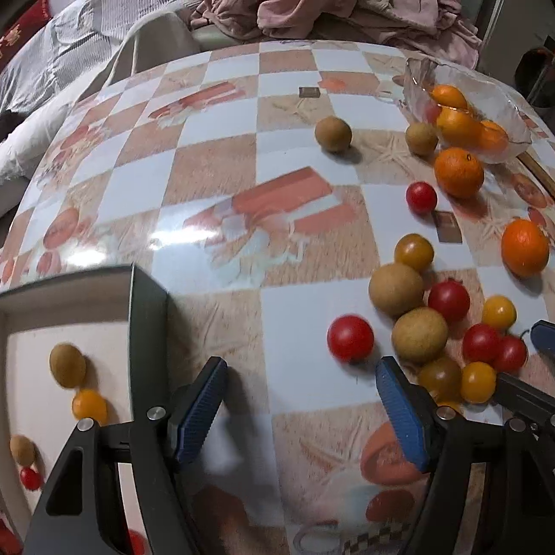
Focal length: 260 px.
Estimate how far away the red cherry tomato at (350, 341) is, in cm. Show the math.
Actual size ≈ 2.0 cm
Opposite edges: (350, 315), (350, 361)
Size in the image = 361 − 315 = 46 px
Distance from the camera = focal length × actual size ÷ size in the image = 260 × 2.0 ÷ 46 = 11.3 cm
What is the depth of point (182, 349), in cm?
12.3
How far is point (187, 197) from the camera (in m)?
0.153
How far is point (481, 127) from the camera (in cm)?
14.3
